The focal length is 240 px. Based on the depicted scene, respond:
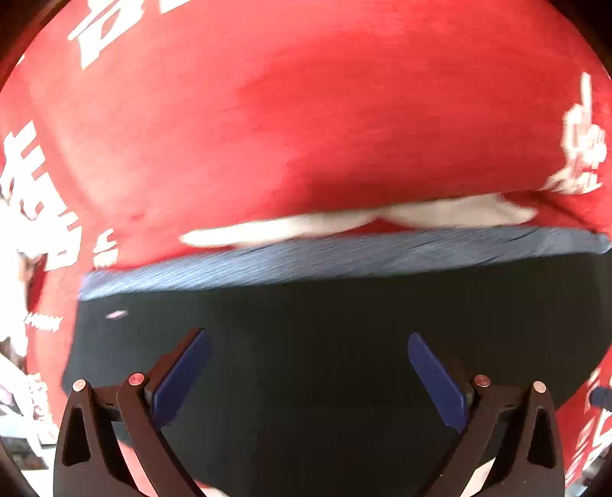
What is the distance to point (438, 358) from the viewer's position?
0.07 meters

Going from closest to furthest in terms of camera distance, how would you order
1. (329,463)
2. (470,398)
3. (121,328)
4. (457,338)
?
(470,398)
(329,463)
(457,338)
(121,328)

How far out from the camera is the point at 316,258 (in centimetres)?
18.7

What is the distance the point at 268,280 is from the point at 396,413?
142mm

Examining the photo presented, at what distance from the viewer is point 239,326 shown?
183 mm

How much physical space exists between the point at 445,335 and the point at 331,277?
10.4 cm

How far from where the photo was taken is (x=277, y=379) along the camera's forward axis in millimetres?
161

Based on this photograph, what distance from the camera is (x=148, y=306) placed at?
0.20 meters

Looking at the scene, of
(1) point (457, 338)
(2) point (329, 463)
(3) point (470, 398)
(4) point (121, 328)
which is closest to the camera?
(3) point (470, 398)

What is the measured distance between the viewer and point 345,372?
143mm

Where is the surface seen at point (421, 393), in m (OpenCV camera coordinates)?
(0.075, 0.088, 0.126)

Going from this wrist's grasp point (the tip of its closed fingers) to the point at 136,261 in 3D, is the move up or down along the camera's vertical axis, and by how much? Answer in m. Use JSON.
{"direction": "up", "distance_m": 0.033}

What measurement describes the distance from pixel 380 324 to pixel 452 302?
6.8 cm

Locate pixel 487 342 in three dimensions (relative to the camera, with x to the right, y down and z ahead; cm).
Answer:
(14.7, 6.7, 14.3)

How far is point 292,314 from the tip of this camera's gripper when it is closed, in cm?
5.3

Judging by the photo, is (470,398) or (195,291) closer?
(470,398)

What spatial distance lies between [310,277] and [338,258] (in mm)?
27

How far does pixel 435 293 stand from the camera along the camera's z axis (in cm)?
17.0

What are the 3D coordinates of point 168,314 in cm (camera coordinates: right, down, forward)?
(-13.4, 5.2, 19.7)

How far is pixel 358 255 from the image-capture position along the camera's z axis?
18.4 cm

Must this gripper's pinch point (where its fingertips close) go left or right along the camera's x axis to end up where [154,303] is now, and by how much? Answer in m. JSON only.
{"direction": "left", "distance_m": 0.157}

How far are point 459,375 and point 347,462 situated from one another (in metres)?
0.11

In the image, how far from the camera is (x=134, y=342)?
18.8 cm

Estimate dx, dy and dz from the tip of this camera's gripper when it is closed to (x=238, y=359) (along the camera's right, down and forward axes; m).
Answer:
(-0.054, 0.044, 0.040)

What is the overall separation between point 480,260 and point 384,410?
15.1cm

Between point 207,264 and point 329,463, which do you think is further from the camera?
point 207,264
